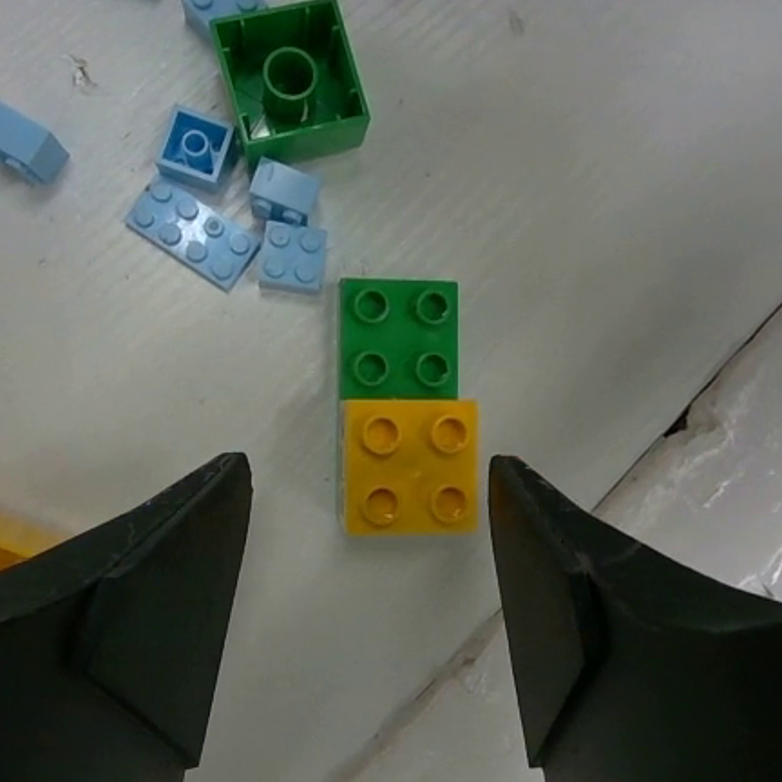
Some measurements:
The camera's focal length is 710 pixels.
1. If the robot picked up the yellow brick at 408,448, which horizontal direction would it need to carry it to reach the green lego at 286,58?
left
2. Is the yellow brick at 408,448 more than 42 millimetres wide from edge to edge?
no
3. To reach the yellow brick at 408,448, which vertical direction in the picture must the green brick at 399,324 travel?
down
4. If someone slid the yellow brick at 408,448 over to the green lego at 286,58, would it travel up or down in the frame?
up
